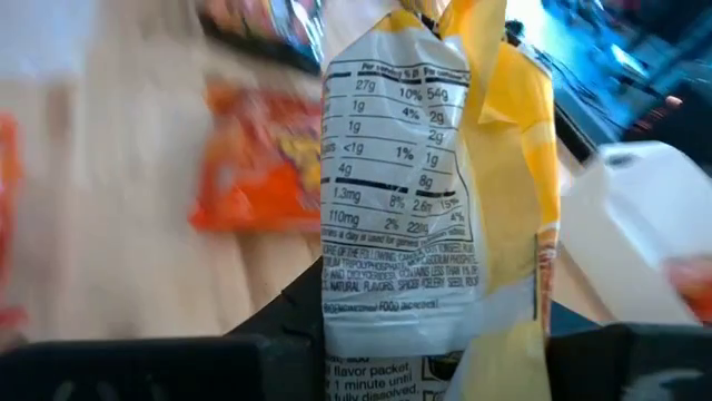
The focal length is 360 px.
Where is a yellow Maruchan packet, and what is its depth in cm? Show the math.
Location: (441, 188)
Edge pixels: (322, 200), (557, 200)
Size in the image = 557 - 322 = 235 px
Physical size ~ 4.4 cm
Depth = focal length * physical size / size in the image = 360 * 4.4 / 235 = 6.7 cm
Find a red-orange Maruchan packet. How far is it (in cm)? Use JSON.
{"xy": [258, 193], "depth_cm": 22.3}
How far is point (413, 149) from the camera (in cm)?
6.7
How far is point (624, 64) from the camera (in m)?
3.11
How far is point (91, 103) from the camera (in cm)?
25.3
